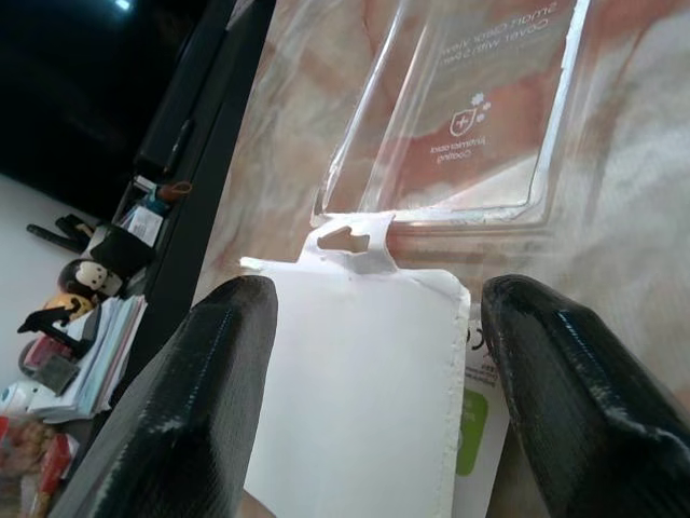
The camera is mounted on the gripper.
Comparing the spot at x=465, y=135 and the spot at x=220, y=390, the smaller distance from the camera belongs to the spot at x=220, y=390.
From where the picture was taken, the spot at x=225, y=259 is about 28 cm away.
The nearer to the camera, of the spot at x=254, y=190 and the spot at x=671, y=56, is the spot at x=671, y=56.
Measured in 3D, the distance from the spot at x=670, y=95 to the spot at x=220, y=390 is 13 cm.
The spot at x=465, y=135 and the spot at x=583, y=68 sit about 4 cm from each other.
